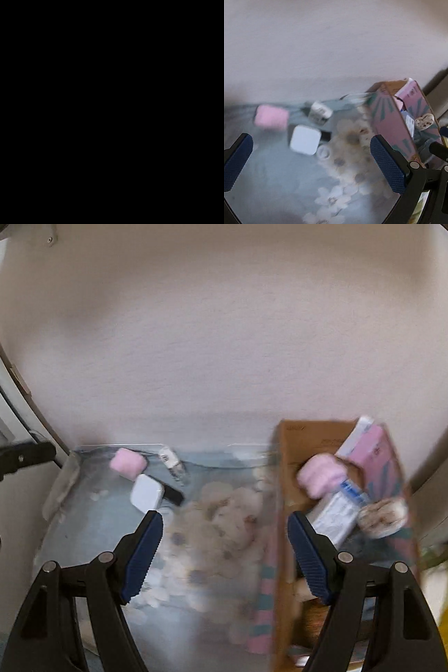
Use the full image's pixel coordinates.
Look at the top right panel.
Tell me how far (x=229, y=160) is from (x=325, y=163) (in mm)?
303

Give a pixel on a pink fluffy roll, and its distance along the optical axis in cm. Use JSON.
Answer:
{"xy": [271, 117], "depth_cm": 30.6}

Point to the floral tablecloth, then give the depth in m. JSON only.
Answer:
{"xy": [335, 195], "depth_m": 0.311}

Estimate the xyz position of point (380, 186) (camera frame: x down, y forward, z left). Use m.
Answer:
(0.218, 0.359, -0.140)

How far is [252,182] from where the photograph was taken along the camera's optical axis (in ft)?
0.83

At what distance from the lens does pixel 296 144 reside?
318mm

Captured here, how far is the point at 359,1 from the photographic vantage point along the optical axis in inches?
6.45

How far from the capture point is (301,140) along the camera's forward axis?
316mm

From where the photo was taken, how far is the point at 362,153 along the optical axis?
0.40 m

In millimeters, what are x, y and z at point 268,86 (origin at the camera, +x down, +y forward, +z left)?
(-53, 271, 142)

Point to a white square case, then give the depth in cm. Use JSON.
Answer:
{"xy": [304, 140], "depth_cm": 31.7}

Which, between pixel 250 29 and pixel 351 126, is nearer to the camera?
pixel 250 29

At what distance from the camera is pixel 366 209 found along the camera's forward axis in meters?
0.31

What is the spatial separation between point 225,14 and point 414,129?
0.54 meters

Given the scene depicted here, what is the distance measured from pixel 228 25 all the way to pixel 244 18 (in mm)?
27

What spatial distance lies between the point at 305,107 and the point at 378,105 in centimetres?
21.2

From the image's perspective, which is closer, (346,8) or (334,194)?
(346,8)

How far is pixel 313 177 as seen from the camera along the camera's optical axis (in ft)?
1.04

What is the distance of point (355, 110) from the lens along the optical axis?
1.441ft

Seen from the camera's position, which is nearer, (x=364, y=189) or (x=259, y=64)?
(x=259, y=64)
